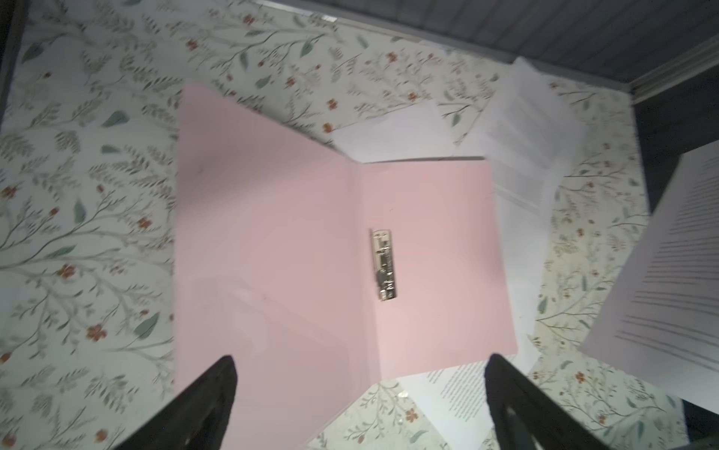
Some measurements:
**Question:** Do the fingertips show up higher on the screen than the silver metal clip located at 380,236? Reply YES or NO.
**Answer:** NO

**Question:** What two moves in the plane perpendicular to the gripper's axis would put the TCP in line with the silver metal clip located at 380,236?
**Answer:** right: 3.7 centimetres, then down: 10.4 centimetres

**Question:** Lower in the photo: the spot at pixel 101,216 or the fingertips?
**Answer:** the fingertips

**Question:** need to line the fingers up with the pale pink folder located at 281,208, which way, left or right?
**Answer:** left

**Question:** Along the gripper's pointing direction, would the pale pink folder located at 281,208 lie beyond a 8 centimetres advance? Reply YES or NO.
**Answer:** YES

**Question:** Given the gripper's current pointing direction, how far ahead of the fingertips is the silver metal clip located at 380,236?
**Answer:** 28.4 centimetres

